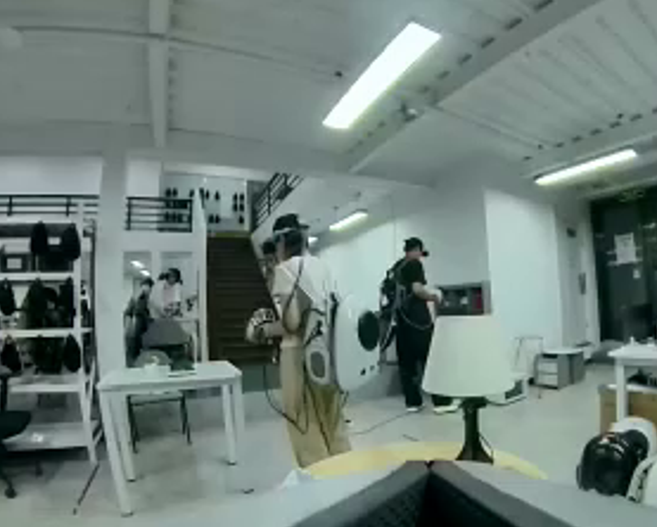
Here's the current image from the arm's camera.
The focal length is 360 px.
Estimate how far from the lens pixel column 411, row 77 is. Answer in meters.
2.71 meters
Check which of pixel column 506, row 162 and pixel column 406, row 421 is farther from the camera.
pixel column 506, row 162
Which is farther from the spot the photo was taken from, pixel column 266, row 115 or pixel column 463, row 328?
pixel column 266, row 115
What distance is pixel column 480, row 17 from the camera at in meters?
1.95 meters
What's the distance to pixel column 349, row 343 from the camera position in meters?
1.51 meters
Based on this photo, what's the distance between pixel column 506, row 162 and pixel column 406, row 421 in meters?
3.36 meters
